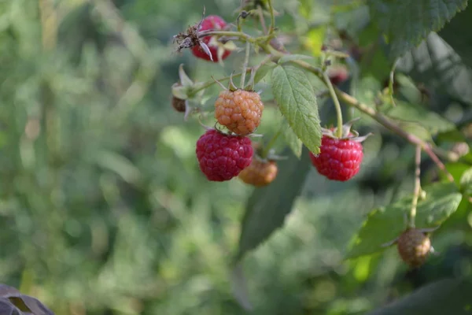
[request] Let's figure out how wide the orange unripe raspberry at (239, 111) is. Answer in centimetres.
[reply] About 1.5 centimetres, judging by the image.
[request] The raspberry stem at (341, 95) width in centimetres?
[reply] Around 0.3 centimetres across.
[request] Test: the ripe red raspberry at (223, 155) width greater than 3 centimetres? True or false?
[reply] False.
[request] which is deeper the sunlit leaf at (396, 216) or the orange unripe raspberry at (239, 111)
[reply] The sunlit leaf, I'd say.
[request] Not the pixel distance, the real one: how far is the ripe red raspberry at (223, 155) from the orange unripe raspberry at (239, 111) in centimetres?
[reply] About 2.1 centimetres apart.
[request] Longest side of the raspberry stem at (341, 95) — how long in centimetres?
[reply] It measures roughly 10.8 centimetres.
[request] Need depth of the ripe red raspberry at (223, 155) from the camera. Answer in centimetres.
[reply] The ripe red raspberry at (223, 155) sits about 28.1 centimetres away.
